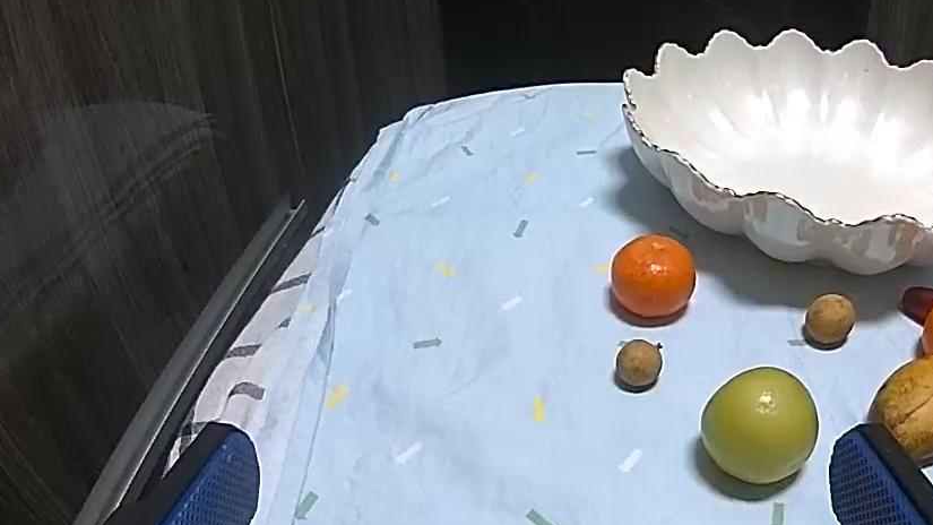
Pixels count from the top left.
the tangerine at (655, 270) to the green apple at (762, 413) dist = 113 mm.
grip width for the tangerine at (655, 270) = 44 mm.
the white scalloped bowl at (844, 158) depth value = 500 mm.
farther from viewpoint the tangerine at (655, 270) vs the green apple at (762, 413) = The tangerine.
